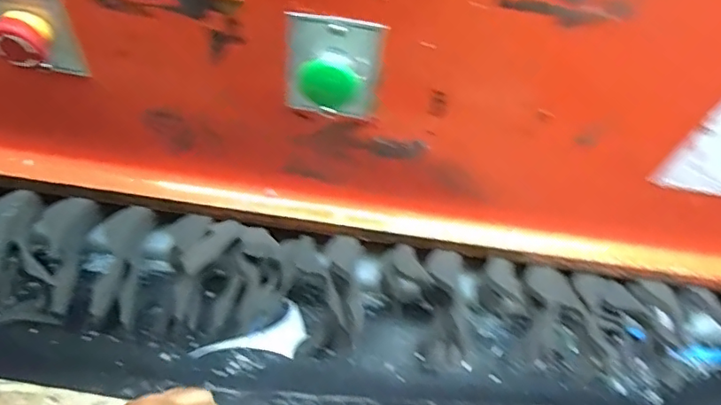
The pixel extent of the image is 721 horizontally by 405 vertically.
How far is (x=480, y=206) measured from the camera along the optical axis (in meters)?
0.511

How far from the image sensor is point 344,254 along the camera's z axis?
22.12 inches

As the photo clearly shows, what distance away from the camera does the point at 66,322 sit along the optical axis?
535 mm

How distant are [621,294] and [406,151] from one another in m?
0.277

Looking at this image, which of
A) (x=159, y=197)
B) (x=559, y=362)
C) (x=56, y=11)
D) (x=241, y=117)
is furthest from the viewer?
(x=559, y=362)

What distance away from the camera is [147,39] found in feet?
1.261

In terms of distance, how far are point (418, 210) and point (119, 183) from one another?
0.281 meters

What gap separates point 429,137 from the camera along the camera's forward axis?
17.39 inches

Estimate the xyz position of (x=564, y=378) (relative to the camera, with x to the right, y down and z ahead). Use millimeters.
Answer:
(213, 184, 579)

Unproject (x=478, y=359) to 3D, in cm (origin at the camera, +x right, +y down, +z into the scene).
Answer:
(12.3, 16.3, 57.6)

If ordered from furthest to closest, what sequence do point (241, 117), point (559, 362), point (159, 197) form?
point (559, 362) > point (159, 197) > point (241, 117)

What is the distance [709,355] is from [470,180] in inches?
14.34

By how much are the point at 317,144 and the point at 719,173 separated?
0.332 metres

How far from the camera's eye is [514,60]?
1.213 feet

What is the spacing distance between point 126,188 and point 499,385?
410mm

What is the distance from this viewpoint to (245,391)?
522 mm

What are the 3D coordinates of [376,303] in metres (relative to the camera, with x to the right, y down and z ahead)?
(0.017, 0.109, 0.599)

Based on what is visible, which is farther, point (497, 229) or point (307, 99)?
point (497, 229)

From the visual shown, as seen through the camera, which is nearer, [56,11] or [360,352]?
[56,11]

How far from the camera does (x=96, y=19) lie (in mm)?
368

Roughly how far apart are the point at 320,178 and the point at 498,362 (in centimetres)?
26.9

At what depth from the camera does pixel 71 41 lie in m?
0.385

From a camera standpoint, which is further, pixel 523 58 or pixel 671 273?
pixel 671 273
